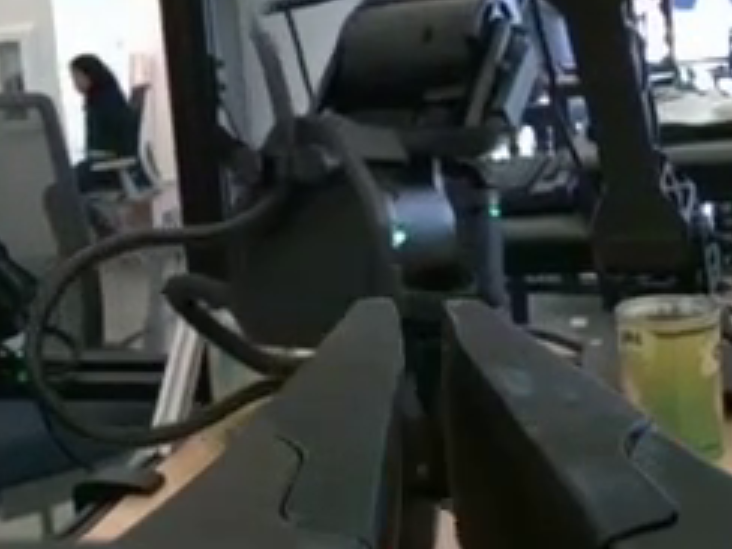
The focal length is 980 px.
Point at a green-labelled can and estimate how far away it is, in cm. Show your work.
Location: (667, 325)
Opposite edges: (622, 376), (718, 376)
Span in pixels = 718 - 622 = 96 px
True span ≈ 6.0 cm
Depth = focal length * true span / span in pixels = 980 * 6.0 / 96 = 61.2 cm
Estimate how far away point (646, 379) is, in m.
0.637
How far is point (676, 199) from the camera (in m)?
0.702
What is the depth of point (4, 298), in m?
0.888
